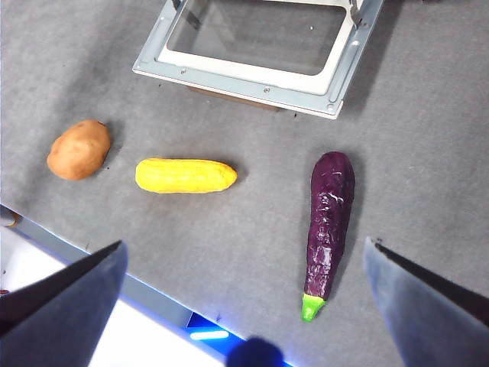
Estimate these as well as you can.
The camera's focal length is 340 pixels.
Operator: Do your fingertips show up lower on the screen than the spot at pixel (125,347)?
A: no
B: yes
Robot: A
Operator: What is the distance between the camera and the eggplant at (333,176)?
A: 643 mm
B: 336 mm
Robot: B
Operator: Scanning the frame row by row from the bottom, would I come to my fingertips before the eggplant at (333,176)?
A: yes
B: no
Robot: A
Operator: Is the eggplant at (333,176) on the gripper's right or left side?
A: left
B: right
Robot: B
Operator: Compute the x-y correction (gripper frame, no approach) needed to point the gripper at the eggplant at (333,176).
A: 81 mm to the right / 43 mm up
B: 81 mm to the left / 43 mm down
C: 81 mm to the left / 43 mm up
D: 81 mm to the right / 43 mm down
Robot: D
